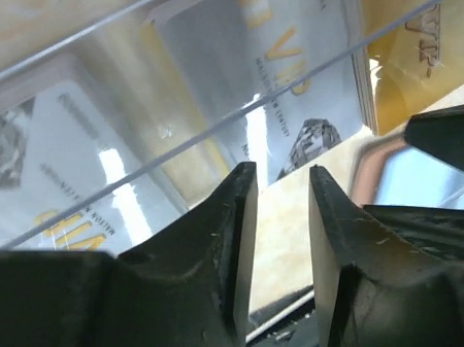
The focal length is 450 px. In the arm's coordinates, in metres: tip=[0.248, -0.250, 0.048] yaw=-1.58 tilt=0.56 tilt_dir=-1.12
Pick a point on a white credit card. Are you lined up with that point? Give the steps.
White credit card: pixel (261, 32)
Spot straight below the gripper: (253, 144)
Gap right in the picture ≈ 0.003 m
Gap up in the picture ≈ 0.045 m
Picture right, in the arm's axes = (cos(yaw), sin(yaw)) = (cos(-1.58), sin(-1.58)) = (-0.009, -1.000)
Picture up, in the arm's axes = (-sin(yaw), cos(yaw)) = (1.000, -0.009)
Move = gap right × picture right + gap up × picture up = 0.003 × (-0.009, -1.000) + 0.045 × (1.000, -0.009) = (0.045, -0.003) m
Target = tip + move = (0.248, -0.250) + (0.045, -0.003) = (0.293, -0.253) m
Distance to move = √(0.045² + (-0.003)²) = 0.045 m
Lined up (within 0.02 m)? 0.045 ≥ 0.02, so no
